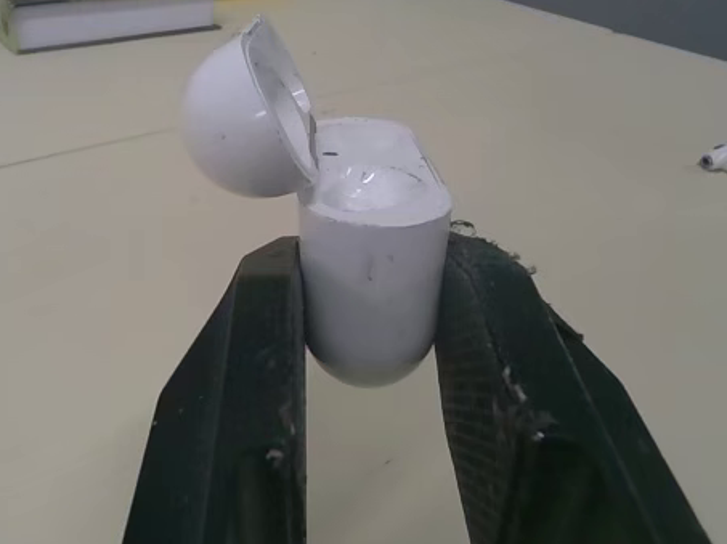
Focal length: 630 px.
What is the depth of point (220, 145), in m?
0.076
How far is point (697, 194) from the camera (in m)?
0.326
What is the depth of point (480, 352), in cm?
6.9
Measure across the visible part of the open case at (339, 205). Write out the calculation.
Real size ≈ 4.9 cm
Opposite edges: (234, 37), (429, 349)
Apparent size = sqrt((429 - 234)^2 + (349 - 37)^2) = 368 px
